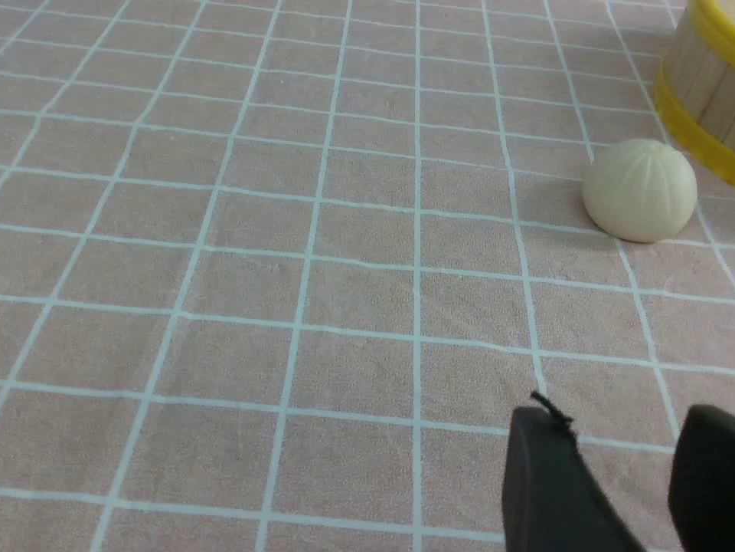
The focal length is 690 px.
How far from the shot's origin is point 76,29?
1.387 ft

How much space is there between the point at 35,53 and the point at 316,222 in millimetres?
212

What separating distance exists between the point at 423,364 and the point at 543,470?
17.0 centimetres

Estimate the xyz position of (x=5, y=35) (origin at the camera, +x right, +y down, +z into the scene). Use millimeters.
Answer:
(-213, -142, 407)

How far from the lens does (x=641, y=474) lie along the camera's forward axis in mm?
242

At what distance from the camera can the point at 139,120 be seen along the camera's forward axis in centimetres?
36.1

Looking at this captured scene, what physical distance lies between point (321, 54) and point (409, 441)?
284mm

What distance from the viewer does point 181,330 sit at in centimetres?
26.1

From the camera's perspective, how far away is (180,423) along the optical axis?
0.762 ft

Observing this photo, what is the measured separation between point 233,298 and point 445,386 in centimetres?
9.1

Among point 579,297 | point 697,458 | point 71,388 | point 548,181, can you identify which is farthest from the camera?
point 548,181

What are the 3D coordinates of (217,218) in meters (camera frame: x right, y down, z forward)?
(-0.068, -0.026, 0.312)

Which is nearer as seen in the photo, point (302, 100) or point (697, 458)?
point (697, 458)

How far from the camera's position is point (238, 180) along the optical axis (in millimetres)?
334

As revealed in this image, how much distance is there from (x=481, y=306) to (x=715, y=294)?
0.366ft

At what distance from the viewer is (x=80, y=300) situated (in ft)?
0.872

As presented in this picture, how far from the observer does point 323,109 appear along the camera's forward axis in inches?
15.38

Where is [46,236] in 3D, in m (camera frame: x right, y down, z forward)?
(-0.135, -0.017, 0.289)

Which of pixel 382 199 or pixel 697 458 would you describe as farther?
pixel 382 199

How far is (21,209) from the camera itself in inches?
11.78

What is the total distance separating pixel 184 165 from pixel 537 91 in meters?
0.228

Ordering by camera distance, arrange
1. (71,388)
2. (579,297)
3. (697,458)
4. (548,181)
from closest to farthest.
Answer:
(697,458), (71,388), (579,297), (548,181)

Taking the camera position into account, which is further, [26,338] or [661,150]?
[661,150]
